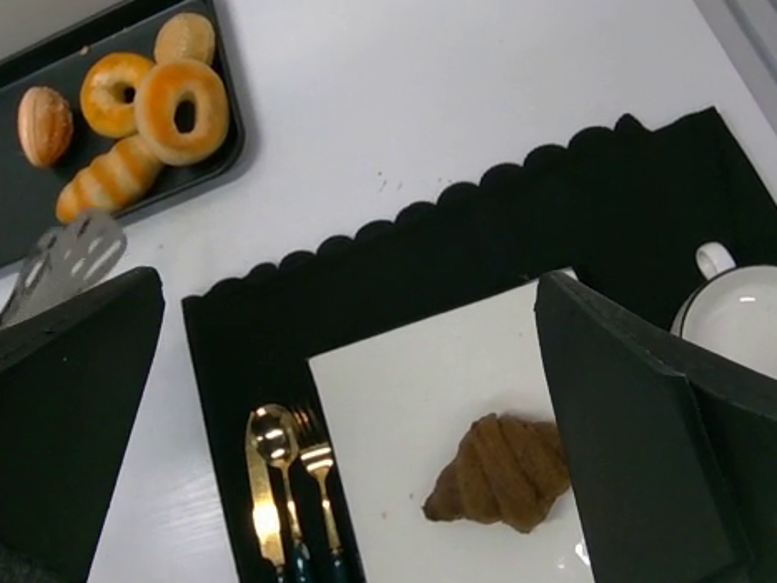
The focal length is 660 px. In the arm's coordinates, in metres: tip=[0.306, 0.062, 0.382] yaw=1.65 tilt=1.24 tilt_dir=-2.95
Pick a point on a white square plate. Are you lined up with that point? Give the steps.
White square plate: at (401, 393)
Where the gripper would land if it went straight down: (521, 393)
Gap right in the image ≈ -0.087 m
Gap up in the image ≈ 0.001 m
Image right, in the arm's axes = (cos(yaw), sin(yaw)) = (cos(1.65), sin(1.65)) = (-0.079, 0.997)
Image up, in the arm's axes = (-sin(yaw), cos(yaw)) = (-0.997, -0.079)
Move = gap right · image right + gap up · image up = -0.087 · (-0.079, 0.997) + 0.001 · (-0.997, -0.079) = (0.006, -0.087) m
Target = tip + move = (0.306, 0.062) + (0.006, -0.087) = (0.312, -0.025) m
Length of the move = √(0.006² + (-0.087)²) = 0.087 m
Lined up (within 0.02 m)? 0.087 ≥ 0.02, so no
